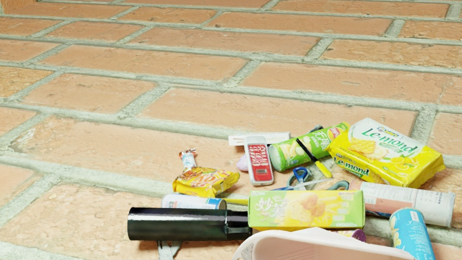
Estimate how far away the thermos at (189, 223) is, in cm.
100.9
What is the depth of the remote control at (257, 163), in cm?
121.7
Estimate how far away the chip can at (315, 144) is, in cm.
126.4
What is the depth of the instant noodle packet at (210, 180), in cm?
116.8
